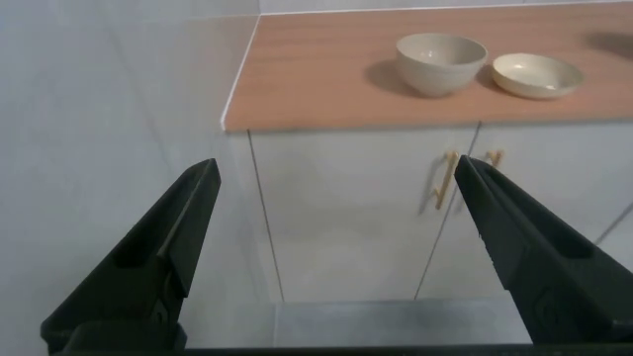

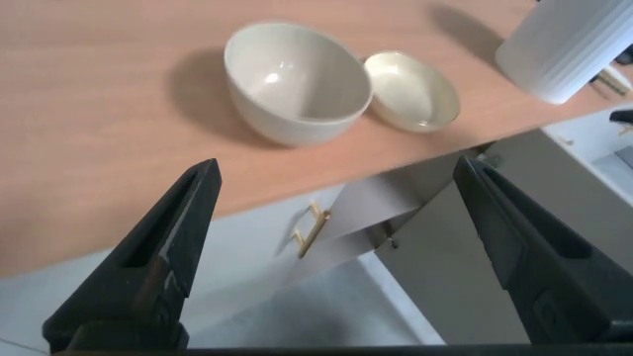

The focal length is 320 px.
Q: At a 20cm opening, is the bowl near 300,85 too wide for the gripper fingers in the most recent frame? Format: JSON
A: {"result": false}
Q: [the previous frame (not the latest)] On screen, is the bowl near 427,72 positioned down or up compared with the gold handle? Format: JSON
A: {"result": "up"}
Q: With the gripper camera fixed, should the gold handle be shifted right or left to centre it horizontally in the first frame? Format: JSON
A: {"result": "left"}
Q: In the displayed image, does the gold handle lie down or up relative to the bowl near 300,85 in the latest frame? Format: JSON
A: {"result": "down"}
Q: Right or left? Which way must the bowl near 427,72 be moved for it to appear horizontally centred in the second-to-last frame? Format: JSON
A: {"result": "left"}
